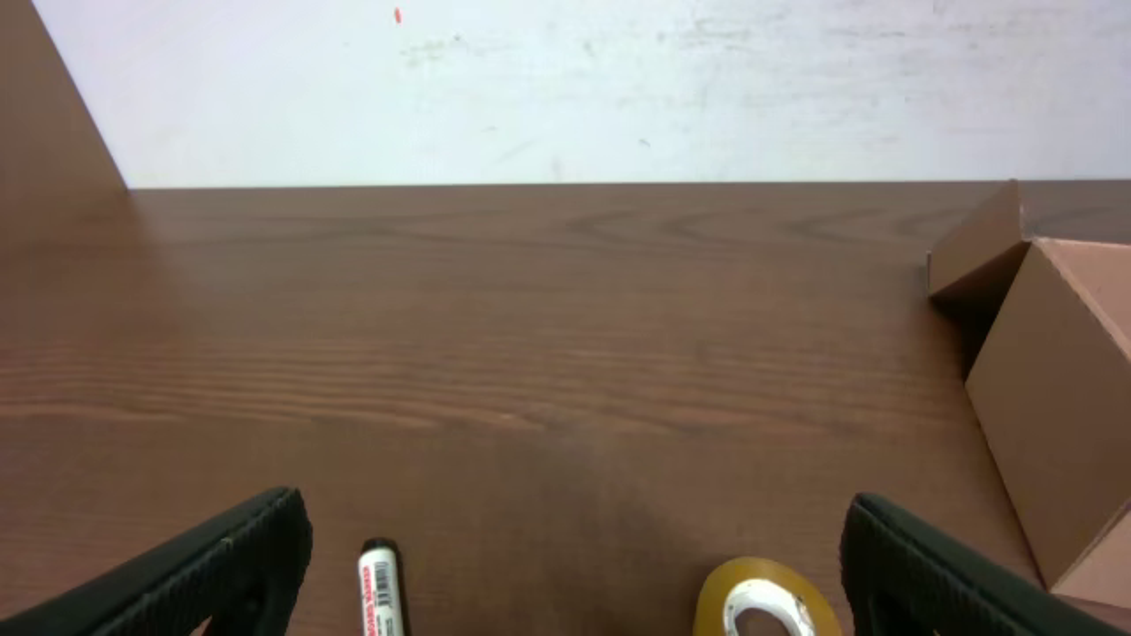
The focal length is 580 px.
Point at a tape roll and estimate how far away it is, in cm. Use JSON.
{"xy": [751, 583], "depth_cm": 23.2}
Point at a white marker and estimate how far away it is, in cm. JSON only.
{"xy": [379, 564], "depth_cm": 25.1}
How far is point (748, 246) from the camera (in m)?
0.489
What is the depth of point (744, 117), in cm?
55.1
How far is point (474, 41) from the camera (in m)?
0.529
